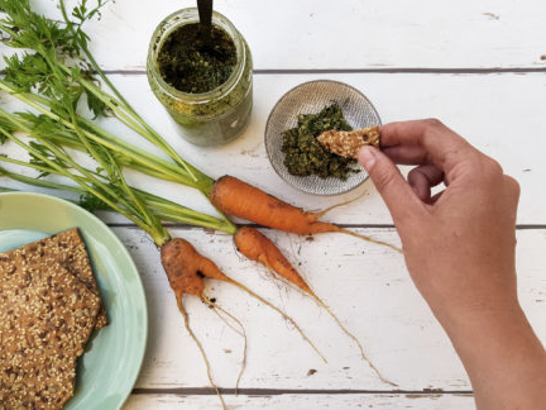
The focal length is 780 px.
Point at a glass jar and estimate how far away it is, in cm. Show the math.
Position in the image: (211, 104)
Edges: (176, 12), (225, 142)
Size in pixels = √((225 - 176)² + (142 - 12)²) = 139 px
Actual size ≈ 9.8 cm
Depth = focal length × actual size / size in pixels = 780 × 9.8 / 139 = 55.0 cm
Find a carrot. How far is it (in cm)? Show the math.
Position in the image: (272, 210)
Edges: (211, 190), (401, 251)
Size in pixels = √((401 - 211)² + (251 - 190)²) = 200 px
Actual size ≈ 15.2 cm
Depth = focal length × actual size / size in pixels = 780 × 15.2 / 200 = 59.3 cm
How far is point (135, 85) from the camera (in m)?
0.624
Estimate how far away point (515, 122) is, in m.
0.616
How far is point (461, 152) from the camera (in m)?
0.500
